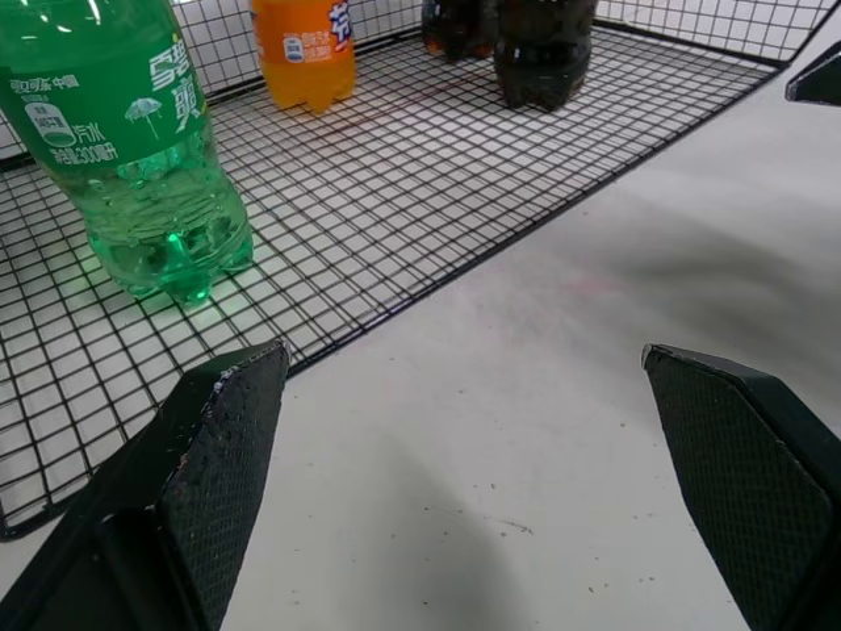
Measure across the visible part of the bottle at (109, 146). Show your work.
True size ≈ 5.8 cm
Edge pixels: (46, 170), (206, 112)
Apparent size = √((206 - 46)² + (170 - 112)²) = 170 px
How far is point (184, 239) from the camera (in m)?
0.20
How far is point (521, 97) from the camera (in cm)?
33.3
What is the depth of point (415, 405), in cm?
17.5
